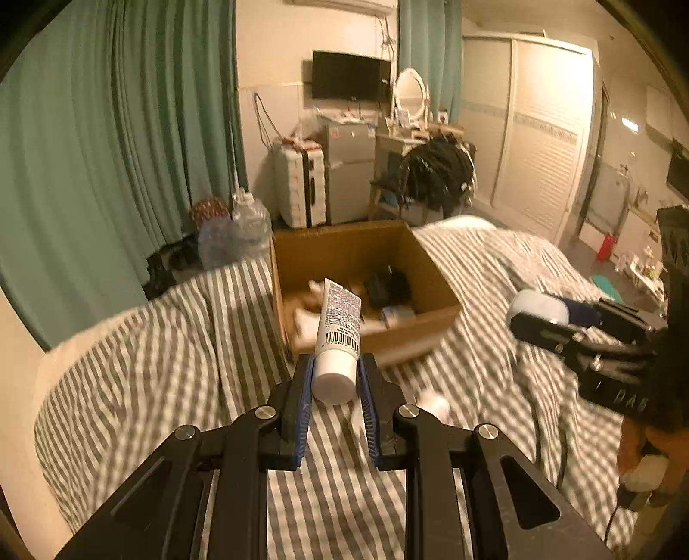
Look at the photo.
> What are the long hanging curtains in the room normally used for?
They are used to block light and give privacy.
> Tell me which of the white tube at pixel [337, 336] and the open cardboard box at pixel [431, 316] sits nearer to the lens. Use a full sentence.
In this photo, of the white tube at pixel [337, 336] and the open cardboard box at pixel [431, 316], the one closer to the camera is the white tube.
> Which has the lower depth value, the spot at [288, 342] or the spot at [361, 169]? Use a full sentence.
When the spot at [288, 342] and the spot at [361, 169] are compared by distance to the camera, the closer is the spot at [288, 342].
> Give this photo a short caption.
Gripper holding a tube above a bed
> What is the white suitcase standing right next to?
A small grey fridge
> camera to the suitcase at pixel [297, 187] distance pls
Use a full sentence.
The suitcase at pixel [297, 187] appears at a camera distance of 1669 millimeters.
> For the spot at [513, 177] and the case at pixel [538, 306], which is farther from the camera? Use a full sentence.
Measured from the camera, the farther of the spot at [513, 177] and the case at pixel [538, 306] is the spot at [513, 177].
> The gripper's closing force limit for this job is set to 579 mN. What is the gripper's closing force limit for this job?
The closing force limit is 579 mN.
